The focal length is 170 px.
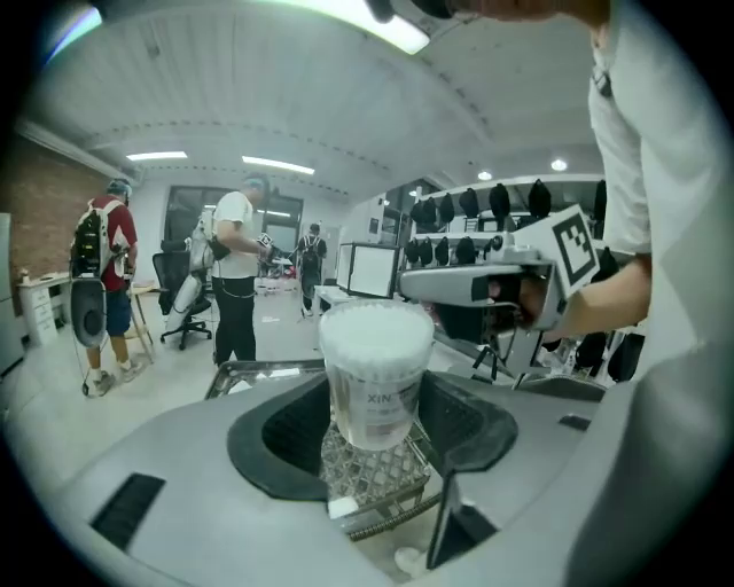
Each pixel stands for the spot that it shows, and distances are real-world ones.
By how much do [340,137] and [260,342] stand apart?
9.989 ft

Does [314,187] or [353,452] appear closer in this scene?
[353,452]

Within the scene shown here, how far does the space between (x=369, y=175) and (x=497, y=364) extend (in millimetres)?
3744

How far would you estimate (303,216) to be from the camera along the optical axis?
4.186 m

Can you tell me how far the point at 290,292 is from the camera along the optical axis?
406.2cm

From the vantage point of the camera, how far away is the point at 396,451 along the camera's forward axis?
0.362 meters

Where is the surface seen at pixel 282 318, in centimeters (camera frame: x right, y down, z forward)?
(-152.7, 46.7, 276.4)

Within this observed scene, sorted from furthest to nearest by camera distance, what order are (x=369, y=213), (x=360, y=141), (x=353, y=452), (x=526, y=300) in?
(x=369, y=213) > (x=360, y=141) > (x=353, y=452) > (x=526, y=300)

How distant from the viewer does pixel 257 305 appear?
3111 millimetres

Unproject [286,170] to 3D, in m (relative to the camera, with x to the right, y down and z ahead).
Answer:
(-1.851, -2.615, 3.079)

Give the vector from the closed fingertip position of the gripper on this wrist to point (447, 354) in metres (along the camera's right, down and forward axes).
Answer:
(0.882, 0.698, 1.763)

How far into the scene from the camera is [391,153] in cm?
231.6

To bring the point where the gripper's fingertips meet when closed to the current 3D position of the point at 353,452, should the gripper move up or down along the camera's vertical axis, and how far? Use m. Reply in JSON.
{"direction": "down", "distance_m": 0.363}

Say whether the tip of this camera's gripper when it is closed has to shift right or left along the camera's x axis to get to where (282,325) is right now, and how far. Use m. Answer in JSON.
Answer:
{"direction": "left", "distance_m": 1.400}

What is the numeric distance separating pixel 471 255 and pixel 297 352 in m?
2.036

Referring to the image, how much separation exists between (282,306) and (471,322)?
3720 mm

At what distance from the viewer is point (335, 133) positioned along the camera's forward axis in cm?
194.5

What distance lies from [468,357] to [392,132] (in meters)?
3.043

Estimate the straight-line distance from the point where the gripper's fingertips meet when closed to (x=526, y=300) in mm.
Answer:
141

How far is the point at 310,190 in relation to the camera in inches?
160.87

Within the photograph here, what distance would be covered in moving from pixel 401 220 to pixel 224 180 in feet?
17.863

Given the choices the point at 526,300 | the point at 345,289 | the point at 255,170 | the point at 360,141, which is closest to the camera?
the point at 526,300

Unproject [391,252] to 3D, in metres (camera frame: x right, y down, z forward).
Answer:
(0.161, -0.312, 1.388)

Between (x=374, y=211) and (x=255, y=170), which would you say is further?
(x=374, y=211)

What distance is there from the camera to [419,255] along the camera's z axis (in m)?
1.698

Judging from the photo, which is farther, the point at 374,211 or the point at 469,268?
the point at 374,211

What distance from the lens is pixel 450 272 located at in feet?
0.436
